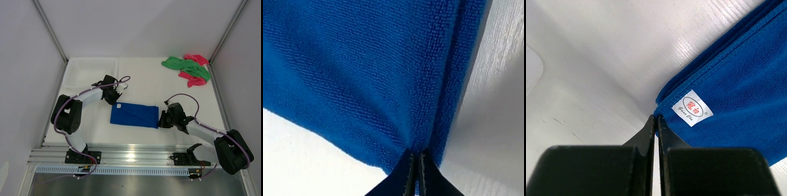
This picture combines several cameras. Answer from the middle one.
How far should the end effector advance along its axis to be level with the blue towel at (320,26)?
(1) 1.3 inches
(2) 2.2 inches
(2) 2.2 inches
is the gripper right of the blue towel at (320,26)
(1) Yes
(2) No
(1) Yes
